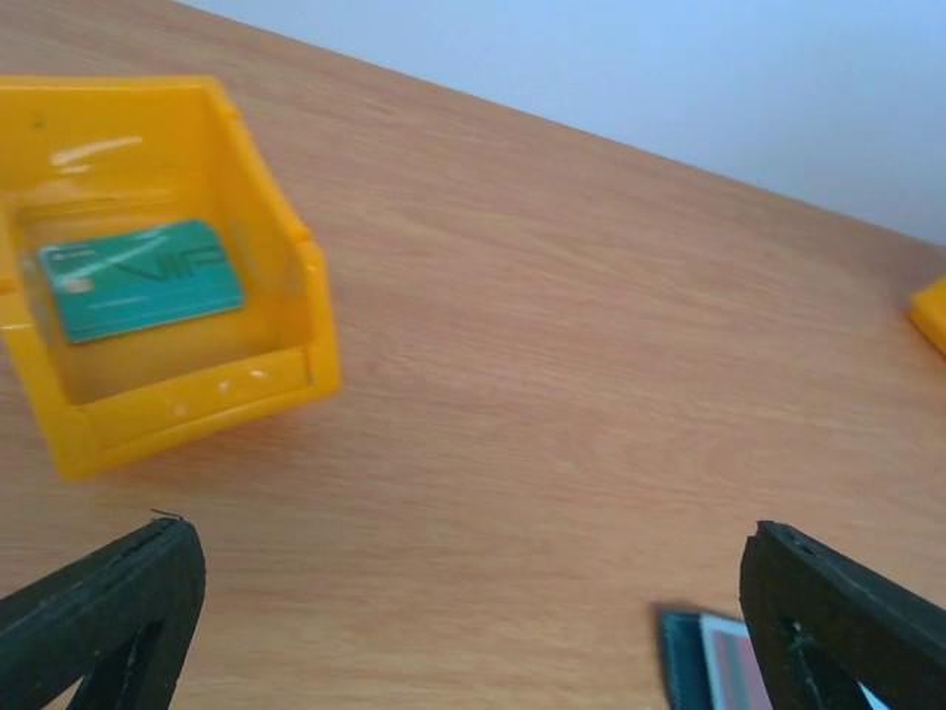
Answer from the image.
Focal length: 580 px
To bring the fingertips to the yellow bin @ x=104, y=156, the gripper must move 19.6 centimeters to the left, 3.3 centimeters up and 24.1 centimeters forward.
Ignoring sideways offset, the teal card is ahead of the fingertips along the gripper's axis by 22.6 centimeters.
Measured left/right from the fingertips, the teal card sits 17.0 centimeters to the left.
